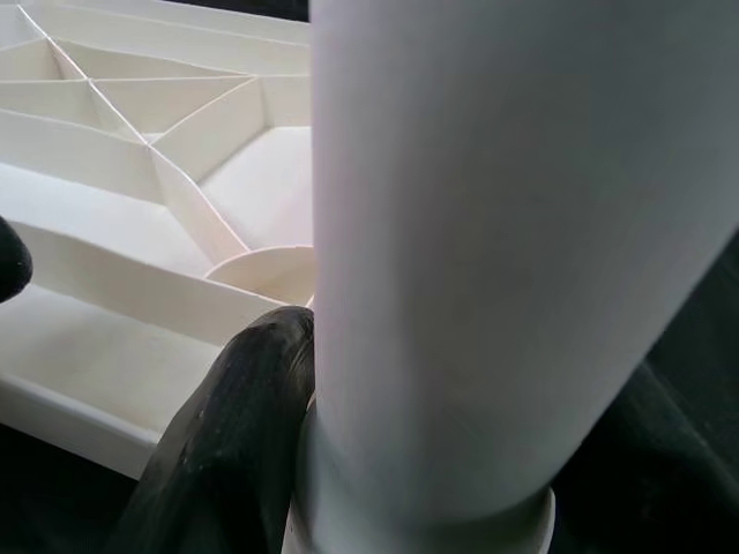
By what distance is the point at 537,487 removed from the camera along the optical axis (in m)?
0.060

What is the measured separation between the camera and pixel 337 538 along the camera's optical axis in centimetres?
6.3

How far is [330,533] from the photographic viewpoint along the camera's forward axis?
0.209ft

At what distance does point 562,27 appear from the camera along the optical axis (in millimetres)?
39

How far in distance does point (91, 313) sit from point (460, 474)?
159 mm

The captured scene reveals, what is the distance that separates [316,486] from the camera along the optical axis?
6.4 centimetres

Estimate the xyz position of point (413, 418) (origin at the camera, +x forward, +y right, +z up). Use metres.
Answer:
(0.052, 0.005, -0.017)

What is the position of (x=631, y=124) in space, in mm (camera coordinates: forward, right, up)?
(42, 23, 13)

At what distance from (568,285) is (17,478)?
0.477 ft

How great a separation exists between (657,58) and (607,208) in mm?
13

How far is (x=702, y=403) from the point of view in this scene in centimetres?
17.1

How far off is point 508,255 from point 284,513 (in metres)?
0.047

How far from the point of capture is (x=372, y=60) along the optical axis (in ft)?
0.146

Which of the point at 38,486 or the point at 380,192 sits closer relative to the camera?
the point at 380,192

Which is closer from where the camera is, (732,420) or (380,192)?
(380,192)

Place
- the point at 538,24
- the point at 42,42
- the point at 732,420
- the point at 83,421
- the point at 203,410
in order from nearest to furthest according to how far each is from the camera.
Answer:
the point at 538,24
the point at 203,410
the point at 83,421
the point at 732,420
the point at 42,42

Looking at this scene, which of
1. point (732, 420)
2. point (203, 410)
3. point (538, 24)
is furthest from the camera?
point (732, 420)

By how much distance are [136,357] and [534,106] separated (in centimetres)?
15.2

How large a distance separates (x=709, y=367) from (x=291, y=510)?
188 mm

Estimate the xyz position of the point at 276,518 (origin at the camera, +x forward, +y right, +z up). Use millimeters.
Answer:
(61, -12, -33)

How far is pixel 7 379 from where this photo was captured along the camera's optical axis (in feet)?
0.403

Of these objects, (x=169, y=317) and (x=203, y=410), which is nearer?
(x=203, y=410)

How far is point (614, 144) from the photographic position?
0.043 metres
